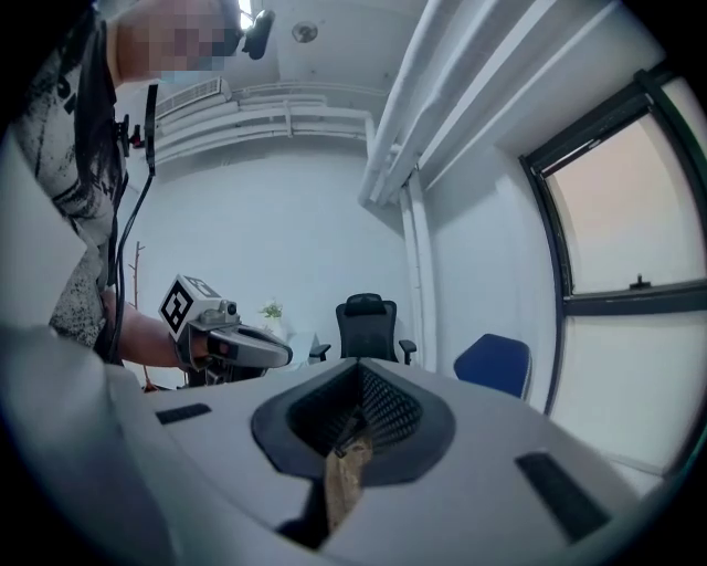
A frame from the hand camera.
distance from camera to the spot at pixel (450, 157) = 96.8 centimeters.
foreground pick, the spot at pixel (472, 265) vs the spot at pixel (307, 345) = The spot at pixel (472, 265).
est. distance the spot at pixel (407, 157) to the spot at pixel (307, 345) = 148.8 centimeters.
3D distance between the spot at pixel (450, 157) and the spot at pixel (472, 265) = 81.0 centimeters.
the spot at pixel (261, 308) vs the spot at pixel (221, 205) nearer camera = The spot at pixel (261, 308).
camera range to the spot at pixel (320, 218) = 157.3 centimeters.
